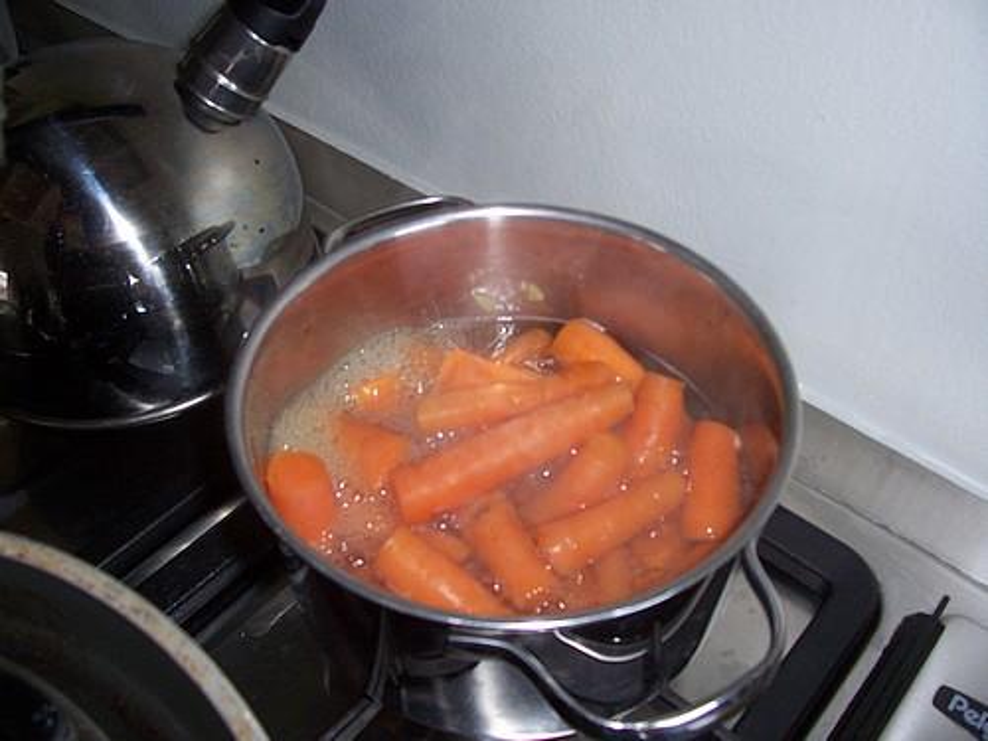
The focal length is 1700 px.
Looking through the camera, the pot handle at 390,216 is about 72.9 centimetres away.
The spot at pixel 969,587 is at a depth of 69.9 centimetres.
In camera coordinates, the spot at pixel 340,532 has a depth of 65.8 centimetres.
The 3D distance between the spot at pixel 172,121 and the pot handle at 390,216 comes to 9.9 centimetres.
The camera's distance to the spot at pixel 172,121 comes out to 71.3 centimetres.
From the look of it, the spot at pixel 927,240 is 63.6 centimetres from the camera.
A straight line from the spot at pixel 969,587 to the spot at pixel 927,240 would be 15.5 centimetres long.
